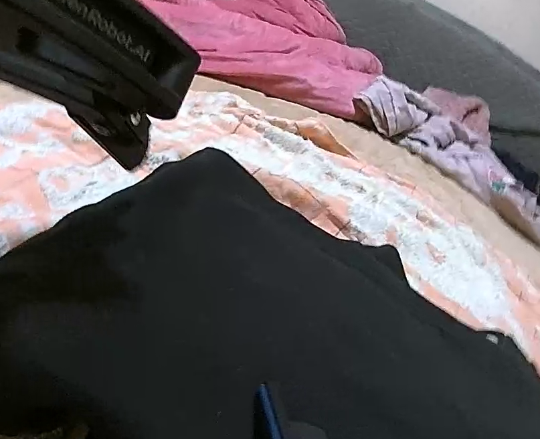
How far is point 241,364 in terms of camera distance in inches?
5.00

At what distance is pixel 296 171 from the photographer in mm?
414

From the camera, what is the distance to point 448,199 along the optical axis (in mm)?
689

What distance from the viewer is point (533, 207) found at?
862 millimetres

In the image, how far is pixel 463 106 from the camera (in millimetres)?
1546

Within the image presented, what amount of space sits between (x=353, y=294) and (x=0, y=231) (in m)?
0.178

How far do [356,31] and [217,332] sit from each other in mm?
2017

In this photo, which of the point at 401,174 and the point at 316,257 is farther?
the point at 401,174

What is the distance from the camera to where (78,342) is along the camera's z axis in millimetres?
103

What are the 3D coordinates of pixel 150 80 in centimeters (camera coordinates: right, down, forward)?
(-2.6, -3.3, 8.8)

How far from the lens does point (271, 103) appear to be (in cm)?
75.8

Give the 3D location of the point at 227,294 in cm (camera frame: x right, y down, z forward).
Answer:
(-1.6, 2.9, 15.5)

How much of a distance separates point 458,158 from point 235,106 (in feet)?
2.036

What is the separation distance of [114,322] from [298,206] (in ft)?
0.715

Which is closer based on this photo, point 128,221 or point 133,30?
point 133,30

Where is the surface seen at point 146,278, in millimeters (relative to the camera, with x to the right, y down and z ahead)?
(-44, 21, 142)

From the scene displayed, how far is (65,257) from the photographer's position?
134 millimetres

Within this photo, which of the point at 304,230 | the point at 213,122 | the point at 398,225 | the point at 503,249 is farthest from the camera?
the point at 503,249

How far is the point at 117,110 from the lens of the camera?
0.108 meters

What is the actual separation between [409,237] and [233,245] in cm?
23.8

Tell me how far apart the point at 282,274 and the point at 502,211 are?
2.733 ft

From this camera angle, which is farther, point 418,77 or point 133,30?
point 418,77

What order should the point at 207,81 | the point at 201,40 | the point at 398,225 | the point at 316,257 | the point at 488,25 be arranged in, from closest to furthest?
1. the point at 316,257
2. the point at 398,225
3. the point at 207,81
4. the point at 201,40
5. the point at 488,25
